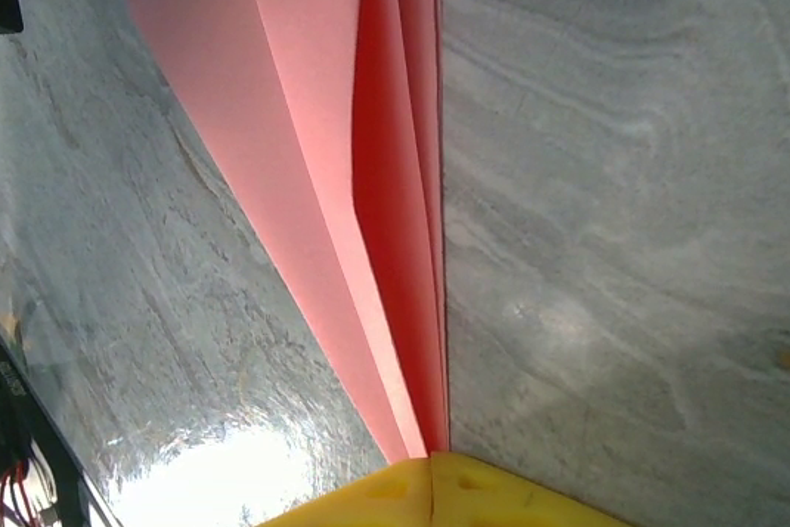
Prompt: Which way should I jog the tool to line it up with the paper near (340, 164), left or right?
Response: left

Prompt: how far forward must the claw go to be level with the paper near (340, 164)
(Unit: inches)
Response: 1.1

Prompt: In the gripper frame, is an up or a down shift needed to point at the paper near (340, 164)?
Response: up

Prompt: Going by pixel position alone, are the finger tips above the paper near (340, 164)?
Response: no

